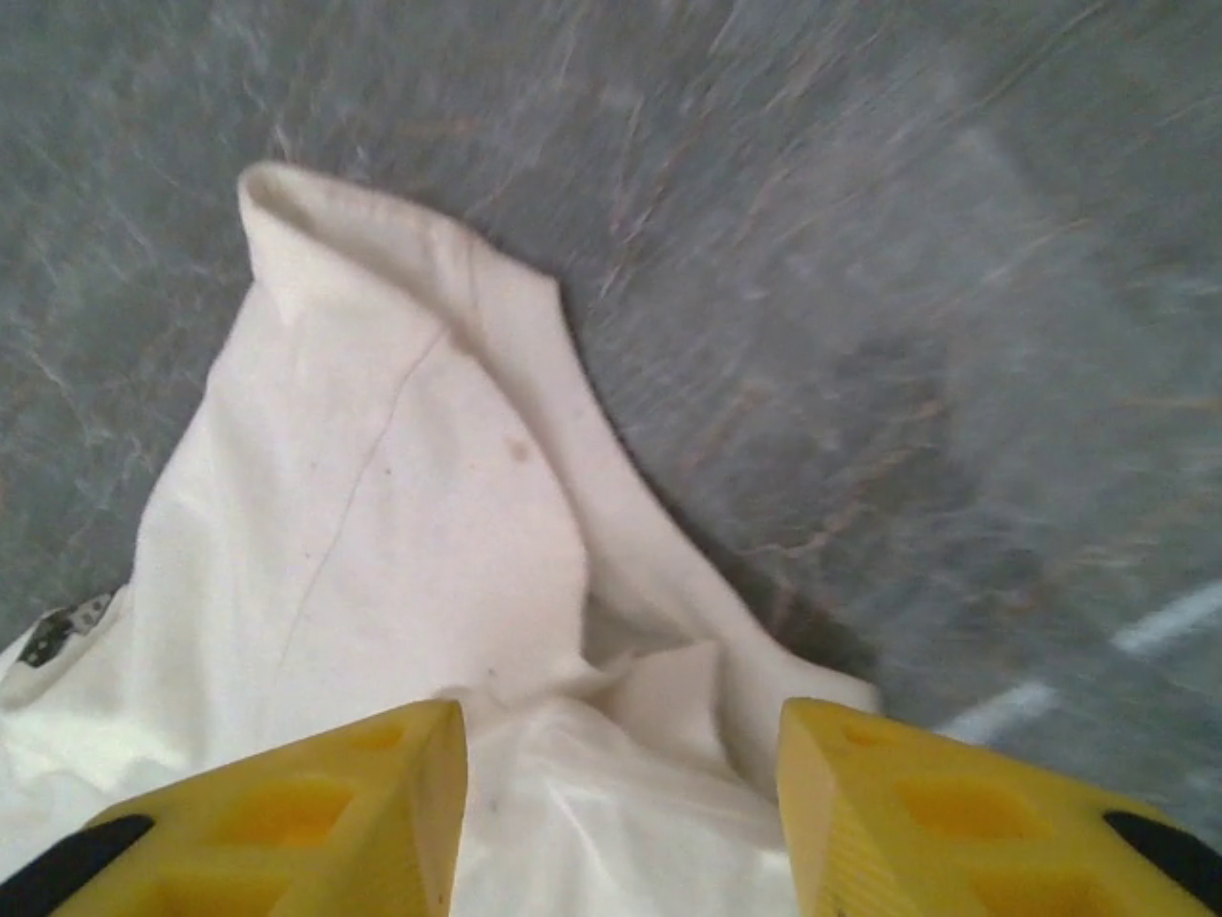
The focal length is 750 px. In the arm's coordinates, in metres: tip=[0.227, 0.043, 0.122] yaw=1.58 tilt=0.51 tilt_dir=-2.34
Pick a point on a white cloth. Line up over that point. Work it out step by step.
White cloth: pixel (401, 511)
Spot straight below the gripper: (776, 545)
Error right in the image ≈ -0.113 m
Error up in the image ≈ 0.003 m
Image right, in the arm's axes = (cos(yaw), sin(yaw)) = (cos(1.58), sin(1.58)) = (-0.009, 1.000)
Image up, in the arm's axes = (-sin(yaw), cos(yaw)) = (-1.000, -0.009)
Move = error right · image right + error up · image up = -0.113 · (-0.009, 1.000) + 0.003 · (-1.000, -0.009) = (-0.002, -0.113) m
Goal = tip + move = (0.227, 0.043) + (-0.002, -0.113) = (0.225, -0.070) m
Distance to move = √((-0.002)² + (-0.113)²) = 0.113 m
Already lined up (within 0.02 m)? 0.113 ≥ 0.02, so no
